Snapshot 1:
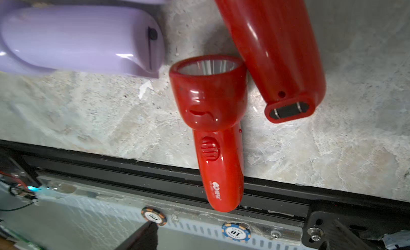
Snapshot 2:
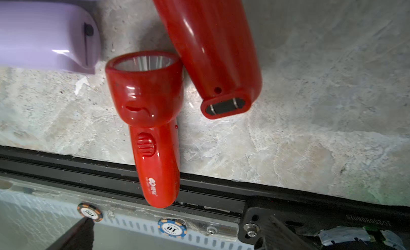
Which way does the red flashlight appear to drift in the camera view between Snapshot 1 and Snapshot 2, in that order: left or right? left
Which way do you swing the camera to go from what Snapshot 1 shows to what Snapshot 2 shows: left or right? right
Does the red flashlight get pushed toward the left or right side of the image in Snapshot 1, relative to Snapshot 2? right
